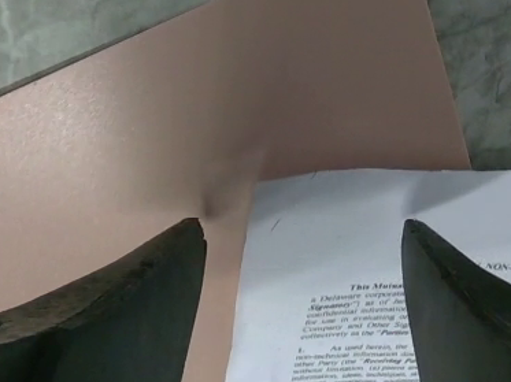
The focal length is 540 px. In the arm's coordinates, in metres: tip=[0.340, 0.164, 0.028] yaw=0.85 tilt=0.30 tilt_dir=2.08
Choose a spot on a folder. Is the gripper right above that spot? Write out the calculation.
Folder: at (145, 115)
Spot straight below the gripper: (298, 203)
Error right in the image ≈ -0.039 m
Error up in the image ≈ 0.032 m
Image right, in the arm's axes = (cos(yaw), sin(yaw)) = (cos(0.85), sin(0.85)) = (0.660, 0.751)
Image up, in the arm's axes = (-sin(yaw), cos(yaw)) = (-0.751, 0.660)
Move = error right × image right + error up × image up = -0.039 × (0.660, 0.751) + 0.032 × (-0.751, 0.660) = (-0.050, -0.008) m
Target = tip + move = (0.340, 0.164) + (-0.050, -0.008) = (0.290, 0.156) m
Length of the move = √((-0.050)² + (-0.008)²) = 0.051 m
Lined up (within 0.02 m)? 0.051 ≥ 0.02, so no
